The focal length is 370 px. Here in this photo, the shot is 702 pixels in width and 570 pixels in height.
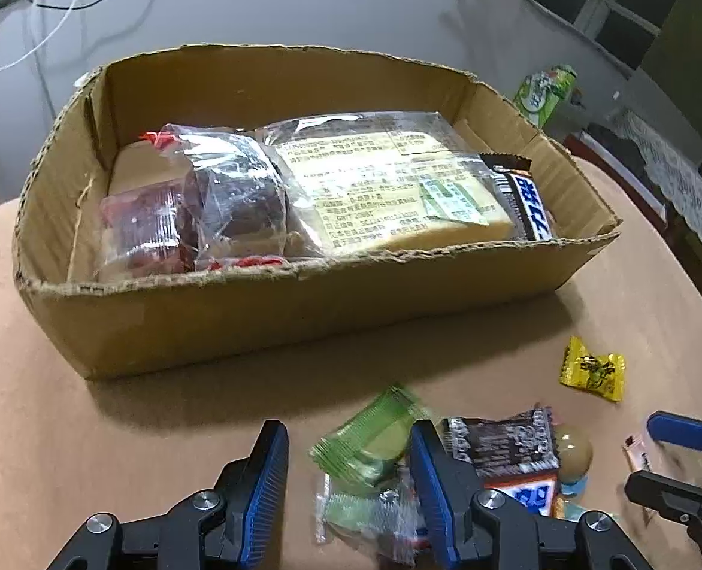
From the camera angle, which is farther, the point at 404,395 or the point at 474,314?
the point at 474,314

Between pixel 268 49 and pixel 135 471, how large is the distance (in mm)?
223

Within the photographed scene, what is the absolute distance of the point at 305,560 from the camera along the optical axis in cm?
9.3

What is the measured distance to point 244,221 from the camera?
0.338 feet

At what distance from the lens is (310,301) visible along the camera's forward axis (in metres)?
0.10

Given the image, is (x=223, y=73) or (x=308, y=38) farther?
(x=308, y=38)

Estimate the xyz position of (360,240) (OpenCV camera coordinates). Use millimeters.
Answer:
(3, -17, 138)

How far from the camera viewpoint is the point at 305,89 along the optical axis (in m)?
0.21

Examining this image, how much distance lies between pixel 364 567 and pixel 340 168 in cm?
15.5

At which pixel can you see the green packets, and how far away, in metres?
(365, 446), 0.116 metres

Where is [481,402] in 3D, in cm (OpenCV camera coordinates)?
(5.7, 5.0, 14.6)

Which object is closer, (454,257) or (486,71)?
(454,257)

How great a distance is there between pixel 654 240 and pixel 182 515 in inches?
19.30

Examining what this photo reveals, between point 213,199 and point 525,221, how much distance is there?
156mm

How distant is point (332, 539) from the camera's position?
0.10m

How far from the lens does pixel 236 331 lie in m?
0.11

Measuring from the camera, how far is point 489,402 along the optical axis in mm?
147

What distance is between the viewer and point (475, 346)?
6.45 inches
